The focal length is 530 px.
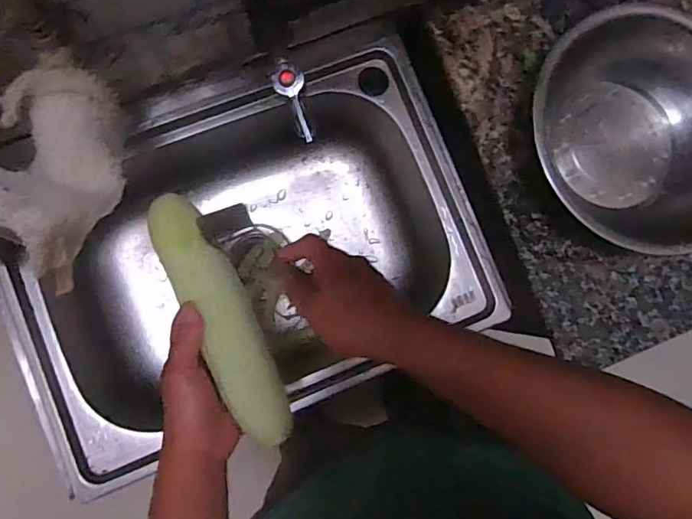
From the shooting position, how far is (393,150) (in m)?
0.75

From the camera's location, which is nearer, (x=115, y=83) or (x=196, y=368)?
(x=196, y=368)

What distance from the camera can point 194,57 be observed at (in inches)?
21.37

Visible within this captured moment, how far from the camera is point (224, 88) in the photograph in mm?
606

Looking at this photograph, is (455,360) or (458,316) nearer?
(455,360)

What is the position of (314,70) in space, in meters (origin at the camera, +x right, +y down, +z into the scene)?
(-0.039, -0.235, 0.639)

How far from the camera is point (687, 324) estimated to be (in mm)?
645

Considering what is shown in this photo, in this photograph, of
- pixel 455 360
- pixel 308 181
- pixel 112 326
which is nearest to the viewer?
pixel 455 360

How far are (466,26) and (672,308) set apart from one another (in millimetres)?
422

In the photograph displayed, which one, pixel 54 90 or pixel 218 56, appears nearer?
pixel 54 90

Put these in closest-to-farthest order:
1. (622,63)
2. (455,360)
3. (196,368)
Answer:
(455,360) → (196,368) → (622,63)

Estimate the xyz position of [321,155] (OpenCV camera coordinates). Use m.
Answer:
(-0.038, -0.156, 0.782)

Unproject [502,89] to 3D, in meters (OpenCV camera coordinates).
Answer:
(0.190, -0.208, 0.635)

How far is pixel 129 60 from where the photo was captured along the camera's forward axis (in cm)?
51.0

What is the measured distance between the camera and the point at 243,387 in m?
0.45

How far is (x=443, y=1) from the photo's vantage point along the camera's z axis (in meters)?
0.64

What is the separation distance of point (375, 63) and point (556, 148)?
24.4 centimetres

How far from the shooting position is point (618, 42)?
0.61 m

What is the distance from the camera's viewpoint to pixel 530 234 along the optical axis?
63.0 cm

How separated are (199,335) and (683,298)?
1.873 feet

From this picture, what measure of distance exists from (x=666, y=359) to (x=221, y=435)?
5.998ft

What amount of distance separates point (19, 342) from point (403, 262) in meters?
0.49

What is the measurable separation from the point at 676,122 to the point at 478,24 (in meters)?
0.27
